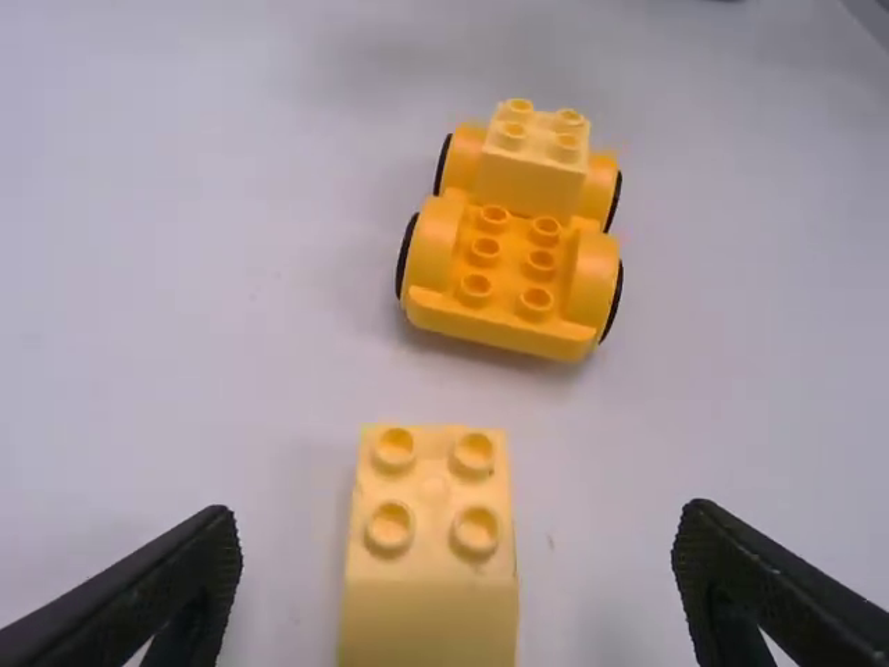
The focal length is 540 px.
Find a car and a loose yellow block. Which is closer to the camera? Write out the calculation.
Car: pixel (507, 285), depth: about 15.1 cm
Loose yellow block: pixel (428, 557), depth: about 10.1 cm
Comparison: 10.1 < 15.1
Closer to the camera: loose yellow block
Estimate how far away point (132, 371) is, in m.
0.142
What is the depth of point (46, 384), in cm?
13.7
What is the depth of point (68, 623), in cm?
5.8
